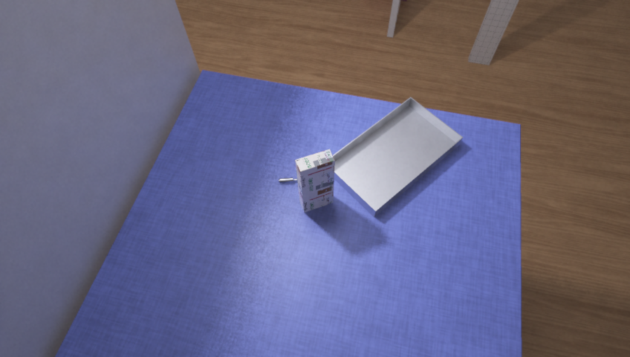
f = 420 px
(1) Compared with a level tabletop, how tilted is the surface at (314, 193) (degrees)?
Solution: about 90°
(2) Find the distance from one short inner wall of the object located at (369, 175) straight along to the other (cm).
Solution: about 25.6 cm
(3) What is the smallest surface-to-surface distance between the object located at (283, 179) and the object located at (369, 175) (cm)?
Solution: about 5.3 cm
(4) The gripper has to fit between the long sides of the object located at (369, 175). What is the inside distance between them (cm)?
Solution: about 14.5 cm
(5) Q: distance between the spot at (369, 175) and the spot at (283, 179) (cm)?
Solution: about 17.9 cm
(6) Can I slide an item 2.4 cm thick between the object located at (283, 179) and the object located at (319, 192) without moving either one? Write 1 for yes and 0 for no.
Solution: 1
